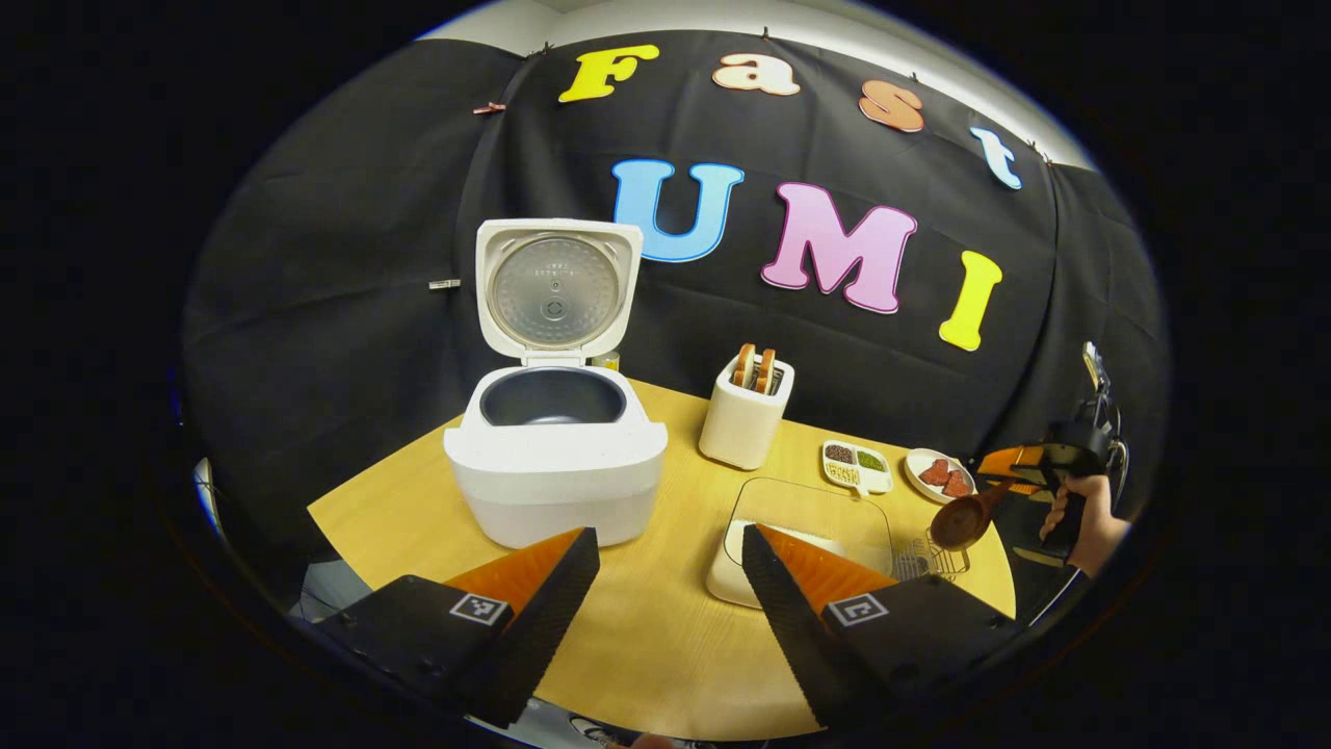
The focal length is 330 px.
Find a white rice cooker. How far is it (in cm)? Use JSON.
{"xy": [556, 468], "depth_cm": 25.8}
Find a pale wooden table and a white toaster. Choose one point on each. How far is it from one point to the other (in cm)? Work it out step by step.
Pale wooden table: pixel (645, 635), depth ≈ 25.1 cm
White toaster: pixel (744, 421), depth ≈ 50.6 cm
Gap in the image plane ≈ 27.1 cm
Depth gap = 50.6 - 25.1 = 25.5 cm
Straight-line distance = sqrt(gap in the image plane^2 + depth gap^2) = sqrt(27.1^2 + 25.5^2) = 37.2 cm
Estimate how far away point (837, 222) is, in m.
0.584
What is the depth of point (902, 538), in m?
0.381
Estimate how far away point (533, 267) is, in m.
0.418
